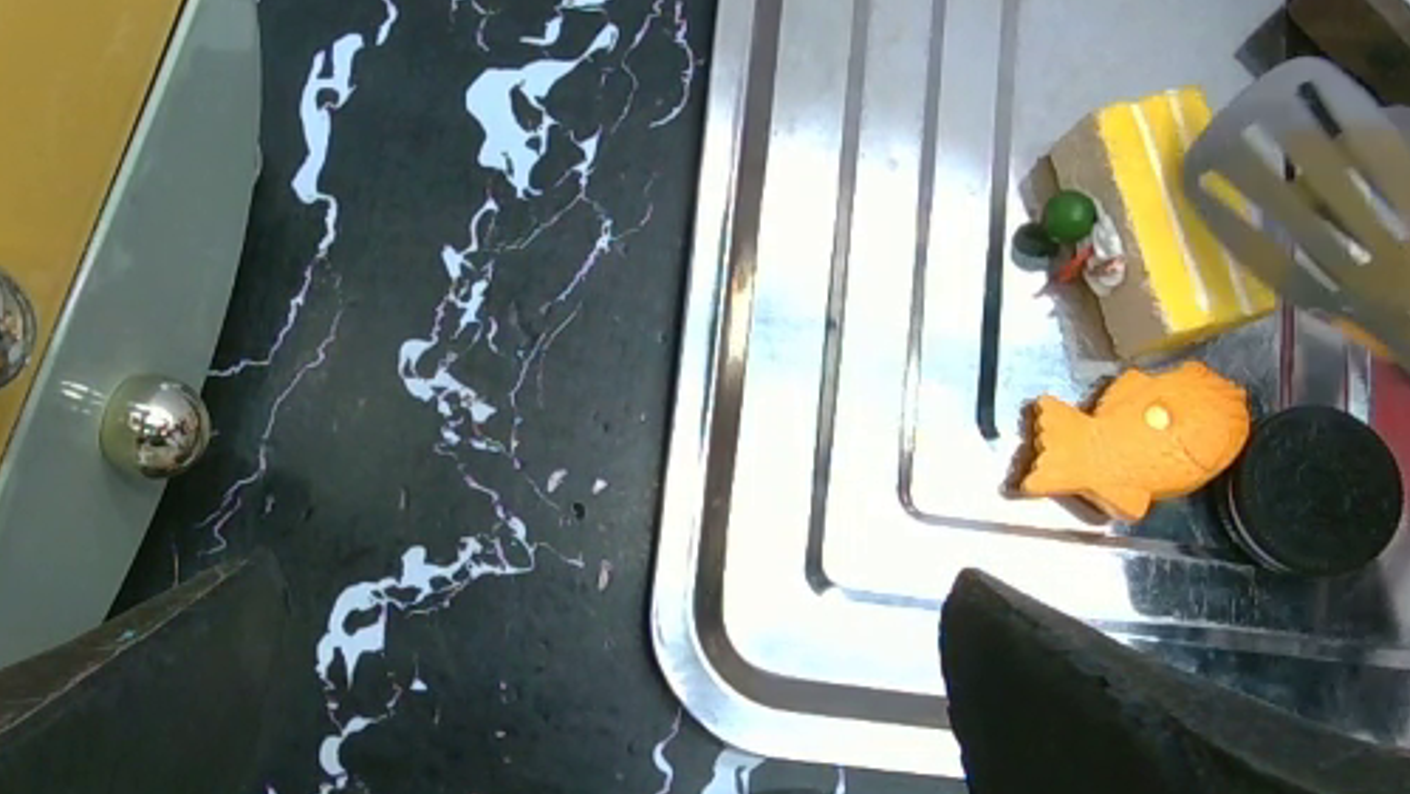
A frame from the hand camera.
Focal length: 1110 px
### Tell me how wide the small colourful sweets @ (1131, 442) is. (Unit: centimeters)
3.6

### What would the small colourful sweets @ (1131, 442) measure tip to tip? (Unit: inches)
2.6

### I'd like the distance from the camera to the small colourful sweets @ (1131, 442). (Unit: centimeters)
29.0

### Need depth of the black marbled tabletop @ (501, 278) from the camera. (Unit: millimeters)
308

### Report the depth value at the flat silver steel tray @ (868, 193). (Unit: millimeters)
312

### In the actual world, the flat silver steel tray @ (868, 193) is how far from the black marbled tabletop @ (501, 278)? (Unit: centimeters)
10.6

